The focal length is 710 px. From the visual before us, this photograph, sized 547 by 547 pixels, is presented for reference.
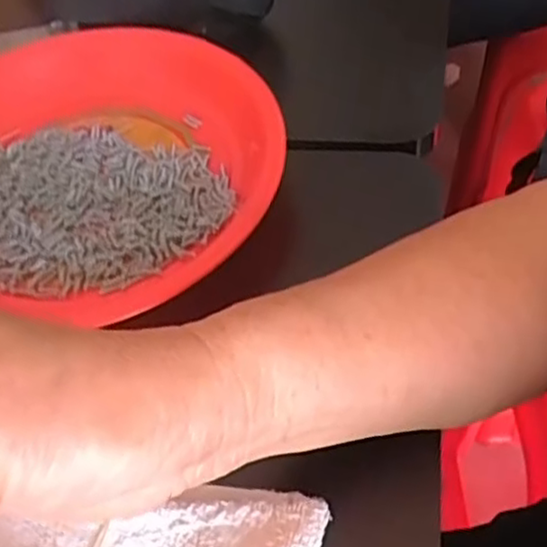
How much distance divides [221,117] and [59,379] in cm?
28.8

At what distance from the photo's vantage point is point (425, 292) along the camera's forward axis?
27.3cm

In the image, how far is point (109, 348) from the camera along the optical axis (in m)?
0.201

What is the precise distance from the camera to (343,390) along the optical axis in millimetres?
242

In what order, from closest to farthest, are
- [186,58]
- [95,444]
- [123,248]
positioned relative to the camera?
[95,444]
[123,248]
[186,58]

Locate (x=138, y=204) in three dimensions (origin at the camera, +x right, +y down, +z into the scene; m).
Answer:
(-0.075, -0.037, 0.412)

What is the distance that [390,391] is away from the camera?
25.6 centimetres

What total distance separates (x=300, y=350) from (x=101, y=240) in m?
0.201

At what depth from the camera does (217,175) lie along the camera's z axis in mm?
427

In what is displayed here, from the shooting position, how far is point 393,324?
0.255 meters

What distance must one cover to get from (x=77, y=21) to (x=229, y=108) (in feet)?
0.512

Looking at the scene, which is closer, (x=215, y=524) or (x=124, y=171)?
(x=215, y=524)

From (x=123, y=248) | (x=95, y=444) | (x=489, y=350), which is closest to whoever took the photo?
(x=95, y=444)

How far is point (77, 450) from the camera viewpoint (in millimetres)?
181

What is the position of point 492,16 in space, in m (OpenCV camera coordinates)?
(0.317, -0.366, 1.062)

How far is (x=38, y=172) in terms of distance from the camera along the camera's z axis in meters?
0.436

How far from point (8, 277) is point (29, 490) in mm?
242

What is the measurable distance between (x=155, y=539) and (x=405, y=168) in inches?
10.97

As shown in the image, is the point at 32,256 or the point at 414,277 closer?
the point at 414,277

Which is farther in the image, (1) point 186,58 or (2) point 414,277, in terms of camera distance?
(1) point 186,58

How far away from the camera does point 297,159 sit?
0.465 metres

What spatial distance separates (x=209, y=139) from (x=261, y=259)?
0.104 metres

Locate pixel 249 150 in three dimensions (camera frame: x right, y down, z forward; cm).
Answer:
(-1.3, -6.9, 42.2)
